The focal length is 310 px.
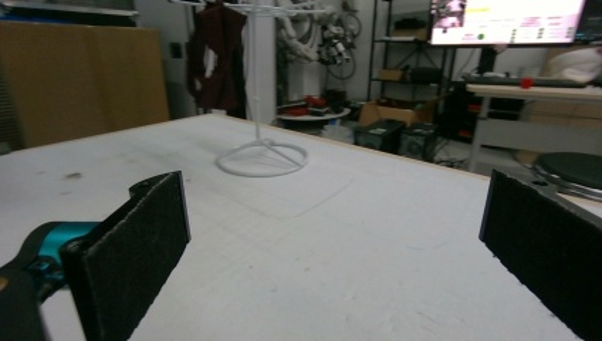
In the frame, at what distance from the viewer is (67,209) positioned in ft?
1.076

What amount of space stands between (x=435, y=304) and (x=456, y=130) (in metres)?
2.770

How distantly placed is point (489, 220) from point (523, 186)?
1.7 centimetres

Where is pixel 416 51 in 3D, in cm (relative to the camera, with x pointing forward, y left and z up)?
(306.6, -115.5, 117.8)

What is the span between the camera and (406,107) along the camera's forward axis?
281.6cm

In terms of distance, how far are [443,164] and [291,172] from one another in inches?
78.19

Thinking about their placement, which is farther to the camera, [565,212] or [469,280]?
[469,280]

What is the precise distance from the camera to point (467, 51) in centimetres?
267.4

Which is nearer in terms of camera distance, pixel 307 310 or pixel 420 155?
pixel 307 310

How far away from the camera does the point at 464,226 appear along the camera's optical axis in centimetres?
29.7

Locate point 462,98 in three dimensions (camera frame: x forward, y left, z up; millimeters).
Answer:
(2522, -1324, 585)

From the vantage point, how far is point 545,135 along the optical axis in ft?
5.126

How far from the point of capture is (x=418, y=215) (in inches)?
12.50

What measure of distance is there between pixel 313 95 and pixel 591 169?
2.724m

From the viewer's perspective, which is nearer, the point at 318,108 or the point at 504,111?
the point at 504,111

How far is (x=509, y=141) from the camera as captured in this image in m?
1.643

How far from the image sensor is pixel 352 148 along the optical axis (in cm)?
51.2

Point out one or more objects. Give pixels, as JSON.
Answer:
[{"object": "wire rack", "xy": [256, 104]}]
